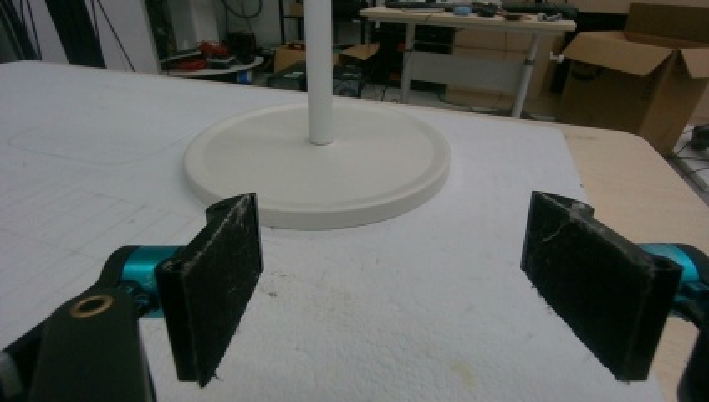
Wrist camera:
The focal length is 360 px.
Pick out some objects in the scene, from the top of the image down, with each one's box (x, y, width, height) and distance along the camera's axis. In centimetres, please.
1. cardboard box: [559, 3, 150, 153], 157.6 cm
2. white desk: [360, 7, 215, 110], 173.9 cm
3. cardboard box: [274, 44, 104, 28], 243.8 cm
4. white desk: [162, 57, 102, 22], 255.0 cm
5. white desk: [0, 62, 709, 340], 16.8 cm
6. white round stand: [184, 102, 266, 127], 26.3 cm

